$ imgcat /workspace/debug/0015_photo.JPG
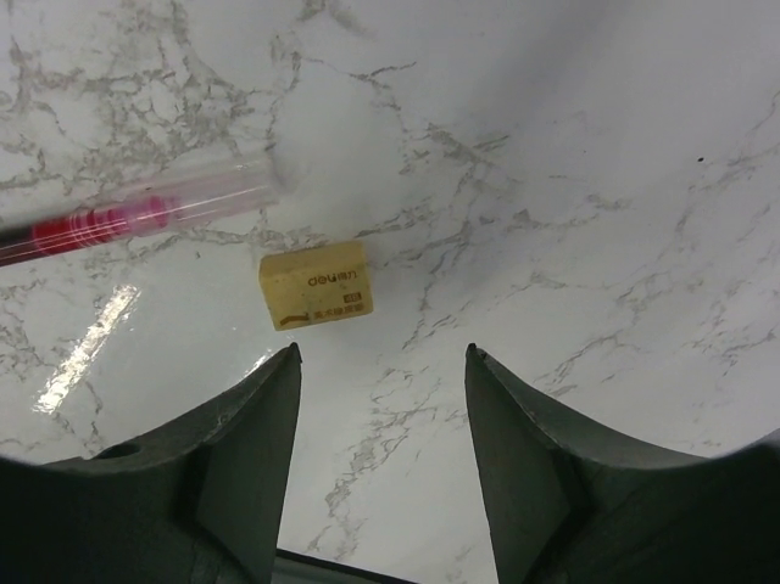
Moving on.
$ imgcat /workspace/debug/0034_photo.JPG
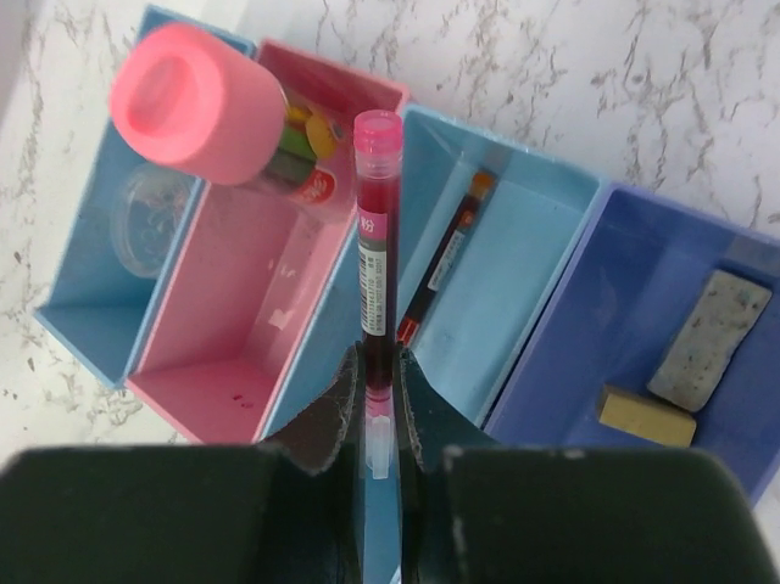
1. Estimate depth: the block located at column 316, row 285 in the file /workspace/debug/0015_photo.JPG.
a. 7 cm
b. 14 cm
b
